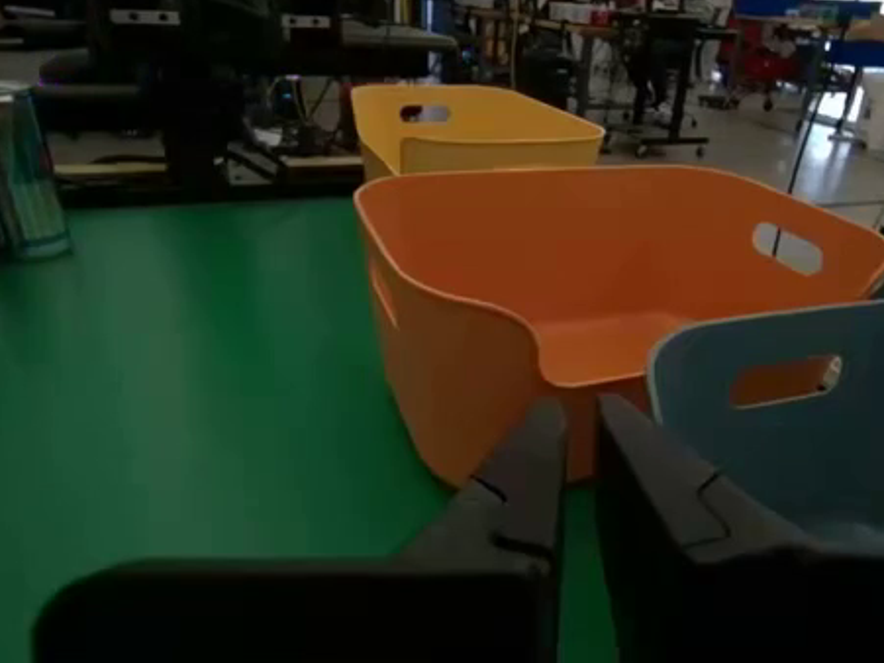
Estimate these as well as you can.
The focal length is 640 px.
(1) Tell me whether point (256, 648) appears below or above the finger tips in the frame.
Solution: below
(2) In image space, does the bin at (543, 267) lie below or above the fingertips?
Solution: above
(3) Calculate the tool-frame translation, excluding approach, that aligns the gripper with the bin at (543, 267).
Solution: right: 1.8 centimeters and down: 7.0 centimeters
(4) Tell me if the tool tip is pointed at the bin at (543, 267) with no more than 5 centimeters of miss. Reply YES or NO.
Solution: NO
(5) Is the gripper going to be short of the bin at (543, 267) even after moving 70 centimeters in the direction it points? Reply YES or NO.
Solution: NO
